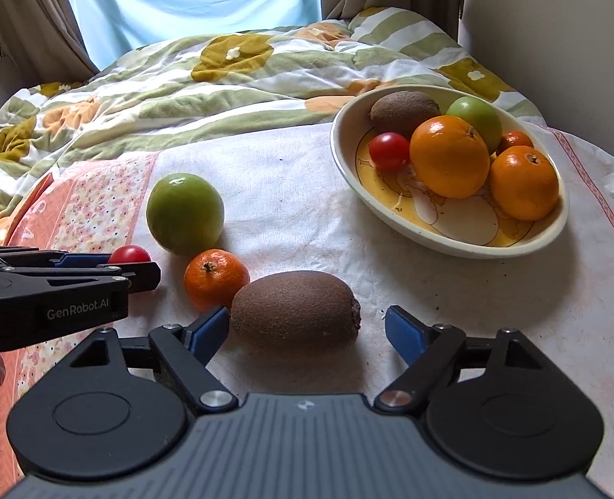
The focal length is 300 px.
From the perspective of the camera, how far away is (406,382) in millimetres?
64

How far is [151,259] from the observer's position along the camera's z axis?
203 millimetres

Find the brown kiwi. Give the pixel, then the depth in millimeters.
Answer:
(296,310), 139 millimeters

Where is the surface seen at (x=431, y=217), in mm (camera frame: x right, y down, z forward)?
(87, -22, 201)

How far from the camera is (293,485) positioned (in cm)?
3.7

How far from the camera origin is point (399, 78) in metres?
0.627

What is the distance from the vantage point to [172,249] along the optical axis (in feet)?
0.607

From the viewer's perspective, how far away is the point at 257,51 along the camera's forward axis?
0.704m

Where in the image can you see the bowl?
[444,236]

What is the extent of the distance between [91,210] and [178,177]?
0.457ft

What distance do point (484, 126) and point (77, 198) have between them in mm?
388

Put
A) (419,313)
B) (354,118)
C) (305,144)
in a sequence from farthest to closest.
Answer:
(305,144) → (354,118) → (419,313)

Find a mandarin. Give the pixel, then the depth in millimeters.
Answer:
(217, 277), 160 millimeters

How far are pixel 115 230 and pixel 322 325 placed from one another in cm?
19.6

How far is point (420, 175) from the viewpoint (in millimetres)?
196

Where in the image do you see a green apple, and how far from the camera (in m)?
(185,214), 0.175 m

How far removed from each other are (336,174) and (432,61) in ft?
2.628

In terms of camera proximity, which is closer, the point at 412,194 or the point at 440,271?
the point at 440,271

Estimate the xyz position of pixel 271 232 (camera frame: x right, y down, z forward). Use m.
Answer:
(-0.025, -0.012, 0.210)

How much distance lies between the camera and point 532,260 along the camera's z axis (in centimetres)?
18.0

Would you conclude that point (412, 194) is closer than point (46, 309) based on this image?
No
